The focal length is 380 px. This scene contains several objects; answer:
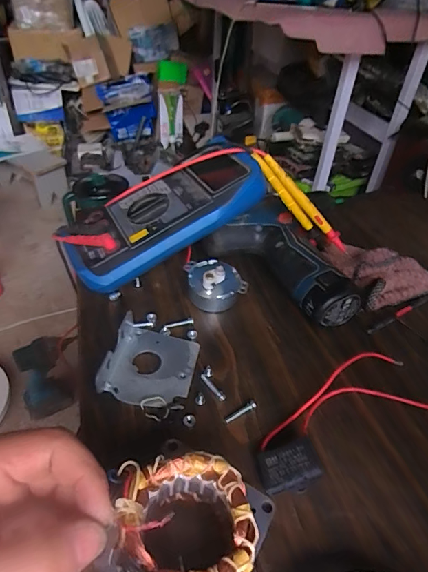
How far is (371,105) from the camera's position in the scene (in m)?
1.254

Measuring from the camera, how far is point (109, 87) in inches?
76.94

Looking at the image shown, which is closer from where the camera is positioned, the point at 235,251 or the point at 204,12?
the point at 235,251

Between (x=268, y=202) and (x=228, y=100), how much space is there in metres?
1.534

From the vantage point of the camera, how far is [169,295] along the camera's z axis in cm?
37.4

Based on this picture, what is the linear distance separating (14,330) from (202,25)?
6.891 ft

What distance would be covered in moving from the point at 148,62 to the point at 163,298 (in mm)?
2292

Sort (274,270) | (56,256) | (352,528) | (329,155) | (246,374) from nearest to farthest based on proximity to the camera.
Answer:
1. (352,528)
2. (246,374)
3. (274,270)
4. (329,155)
5. (56,256)

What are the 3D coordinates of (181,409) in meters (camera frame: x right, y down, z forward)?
(-0.024, 0.089, 0.278)

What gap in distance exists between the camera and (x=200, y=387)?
0.962 feet

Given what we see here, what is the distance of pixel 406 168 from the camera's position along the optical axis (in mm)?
1108

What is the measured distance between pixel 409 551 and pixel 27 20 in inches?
108.47

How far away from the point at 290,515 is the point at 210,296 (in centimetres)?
18.1

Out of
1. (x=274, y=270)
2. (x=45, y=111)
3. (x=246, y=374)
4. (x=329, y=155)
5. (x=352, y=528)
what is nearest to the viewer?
(x=352, y=528)

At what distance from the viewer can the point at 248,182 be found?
13.84 inches

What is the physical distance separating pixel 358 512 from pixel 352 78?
1.092 m

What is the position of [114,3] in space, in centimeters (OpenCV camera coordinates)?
(-54.9, -155.8, 211.8)

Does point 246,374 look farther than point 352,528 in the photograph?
Yes

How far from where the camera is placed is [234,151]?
1.219ft

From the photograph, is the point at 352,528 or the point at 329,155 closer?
the point at 352,528

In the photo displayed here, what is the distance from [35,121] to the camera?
2079mm

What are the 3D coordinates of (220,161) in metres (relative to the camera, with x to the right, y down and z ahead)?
(0.006, -0.123, 0.380)

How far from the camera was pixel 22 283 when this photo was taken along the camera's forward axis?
1.470 m
